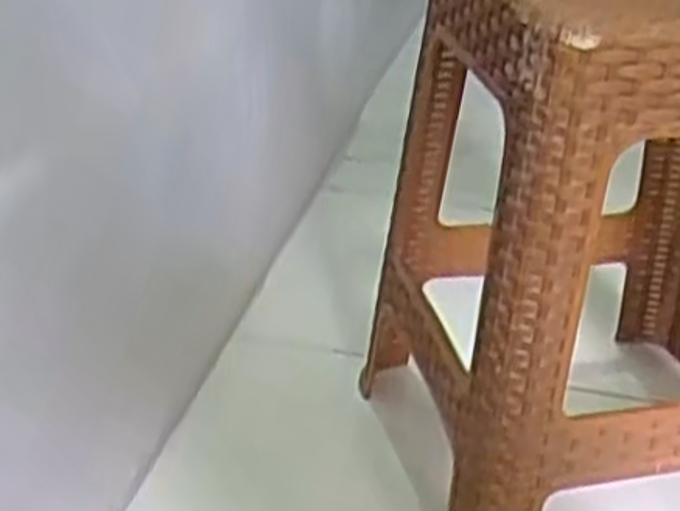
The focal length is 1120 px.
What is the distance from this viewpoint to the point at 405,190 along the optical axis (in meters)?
1.037

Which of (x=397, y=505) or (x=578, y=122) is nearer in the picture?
(x=578, y=122)

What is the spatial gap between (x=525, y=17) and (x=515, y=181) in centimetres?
10.7

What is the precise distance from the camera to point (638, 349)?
4.020 feet

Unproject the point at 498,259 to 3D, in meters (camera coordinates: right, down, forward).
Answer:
(0.114, 0.003, 0.794)

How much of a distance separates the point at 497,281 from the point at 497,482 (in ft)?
0.527

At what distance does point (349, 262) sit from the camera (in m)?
1.360

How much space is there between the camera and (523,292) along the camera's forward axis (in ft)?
2.575

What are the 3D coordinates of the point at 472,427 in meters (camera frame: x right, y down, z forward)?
(0.101, 0.131, 0.840)

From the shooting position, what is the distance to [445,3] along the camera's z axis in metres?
0.901

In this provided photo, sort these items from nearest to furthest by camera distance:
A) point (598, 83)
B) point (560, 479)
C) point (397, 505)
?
point (598, 83) → point (560, 479) → point (397, 505)

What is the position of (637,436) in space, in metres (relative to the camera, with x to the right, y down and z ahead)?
(0.229, 0.139, 0.840)

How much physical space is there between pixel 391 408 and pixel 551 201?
17.22 inches

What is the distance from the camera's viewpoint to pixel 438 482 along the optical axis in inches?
43.61

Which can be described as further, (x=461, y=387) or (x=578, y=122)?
(x=461, y=387)

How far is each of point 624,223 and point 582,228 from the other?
398 millimetres

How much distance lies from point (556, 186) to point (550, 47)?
0.094m

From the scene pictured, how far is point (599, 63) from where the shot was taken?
27.75 inches

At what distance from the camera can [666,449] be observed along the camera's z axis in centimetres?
85.3

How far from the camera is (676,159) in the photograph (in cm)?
105.1

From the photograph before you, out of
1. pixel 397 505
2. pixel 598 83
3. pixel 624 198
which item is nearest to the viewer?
pixel 598 83

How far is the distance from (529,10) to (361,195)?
2.593 ft

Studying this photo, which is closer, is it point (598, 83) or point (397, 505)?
point (598, 83)
